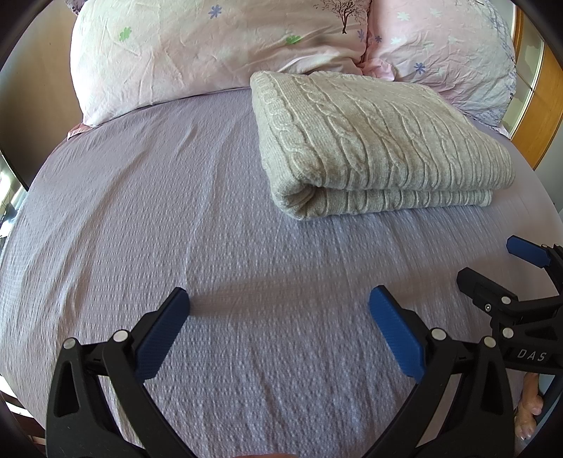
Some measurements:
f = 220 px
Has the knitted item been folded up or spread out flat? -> The knitted item is folded up.
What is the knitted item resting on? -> It is resting on the bed, on top of the greyish-purple sheet.
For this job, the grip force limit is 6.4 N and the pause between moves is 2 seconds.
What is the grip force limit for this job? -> The grip force limit is 6.4 N.
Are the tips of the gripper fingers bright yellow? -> No, the tips of the gripper fingers are dark blue.
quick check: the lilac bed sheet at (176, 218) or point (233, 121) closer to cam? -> the lilac bed sheet at (176, 218)
